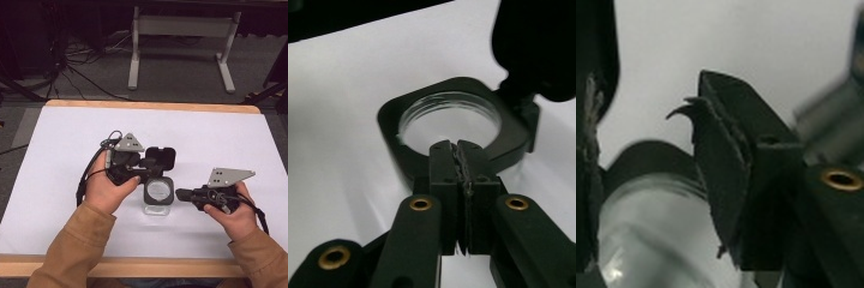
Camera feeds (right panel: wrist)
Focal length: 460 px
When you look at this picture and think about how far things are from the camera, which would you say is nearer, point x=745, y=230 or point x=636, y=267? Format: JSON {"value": "point x=745, y=230"}
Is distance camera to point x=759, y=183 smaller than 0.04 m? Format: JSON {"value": false}
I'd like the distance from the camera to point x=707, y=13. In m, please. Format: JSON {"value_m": 0.377}
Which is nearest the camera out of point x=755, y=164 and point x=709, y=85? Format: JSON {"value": "point x=755, y=164"}
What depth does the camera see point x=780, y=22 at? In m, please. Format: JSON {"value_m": 0.399}
